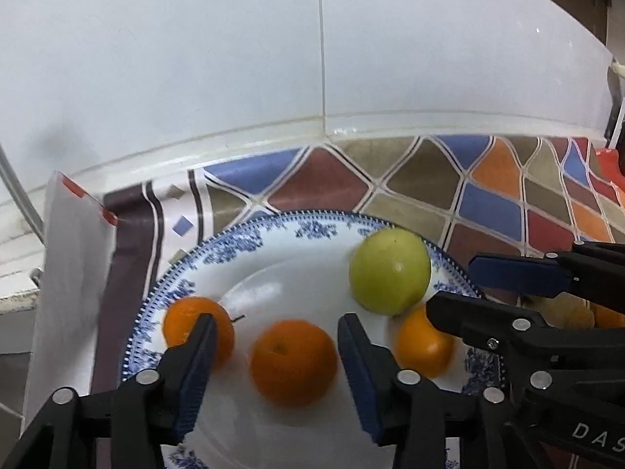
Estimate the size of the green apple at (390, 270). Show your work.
Physical span ≈ 4.8 cm
Endpoints: (390, 228), (390, 315)
Span in pixels = 315 - 228 = 87 px
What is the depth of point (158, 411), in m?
0.07
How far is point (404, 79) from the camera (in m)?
0.23
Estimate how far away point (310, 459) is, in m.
0.11
